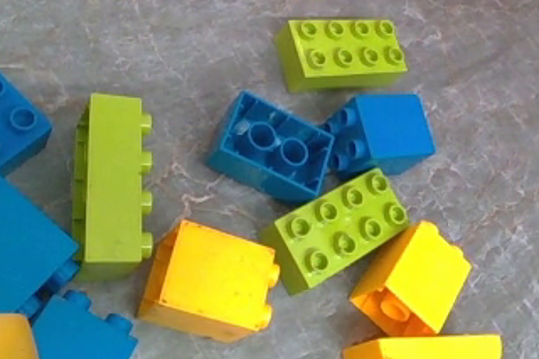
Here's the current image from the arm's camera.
With the yellow square brick seen at (211, 282) as the fixed target, is the narrow lime green brick seen at (110, 203) moved down or up in the image? Down
To line up with the yellow square brick seen at (211, 282), should the gripper sidestep left or right? Left
Toward which side of the frame must the yellow square brick seen at (211, 282) be moved to get to the narrow lime green brick seen at (110, 203)? Say left or right. Left
